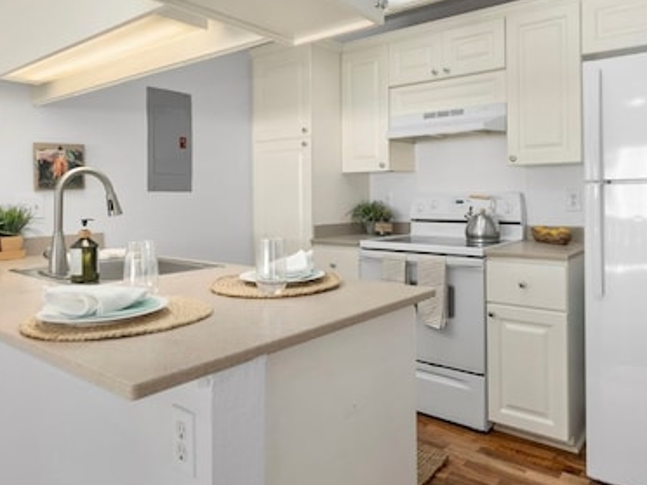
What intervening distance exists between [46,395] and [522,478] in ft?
5.90

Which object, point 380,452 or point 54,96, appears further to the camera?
point 54,96

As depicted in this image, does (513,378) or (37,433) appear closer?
(37,433)

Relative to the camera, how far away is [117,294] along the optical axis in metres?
1.13

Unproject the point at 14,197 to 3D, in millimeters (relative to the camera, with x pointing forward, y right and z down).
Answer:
(2388, -1389, -217)

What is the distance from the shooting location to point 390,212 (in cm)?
338

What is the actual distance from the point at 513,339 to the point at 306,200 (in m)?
1.46

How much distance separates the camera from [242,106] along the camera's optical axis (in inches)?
129

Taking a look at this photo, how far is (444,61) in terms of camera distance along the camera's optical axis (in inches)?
107

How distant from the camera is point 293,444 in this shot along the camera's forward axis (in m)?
1.15

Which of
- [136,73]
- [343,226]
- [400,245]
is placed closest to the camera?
[136,73]

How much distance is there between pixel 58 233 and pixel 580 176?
8.15ft

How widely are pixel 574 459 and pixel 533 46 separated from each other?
1.98 meters

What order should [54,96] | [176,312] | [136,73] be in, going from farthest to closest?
[54,96] → [136,73] → [176,312]

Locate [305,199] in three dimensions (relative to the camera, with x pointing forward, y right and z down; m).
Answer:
(3.13, -0.10, -0.28)

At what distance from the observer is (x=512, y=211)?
2.85 meters

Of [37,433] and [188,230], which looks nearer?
[37,433]

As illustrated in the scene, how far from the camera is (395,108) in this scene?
299 centimetres

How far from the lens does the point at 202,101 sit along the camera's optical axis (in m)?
3.03

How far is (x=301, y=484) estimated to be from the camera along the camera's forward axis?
1.18 m

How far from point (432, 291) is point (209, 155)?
6.70 ft

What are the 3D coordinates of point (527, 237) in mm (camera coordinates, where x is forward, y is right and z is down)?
(2825, 1199, -34)

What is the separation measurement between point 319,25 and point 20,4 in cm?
108
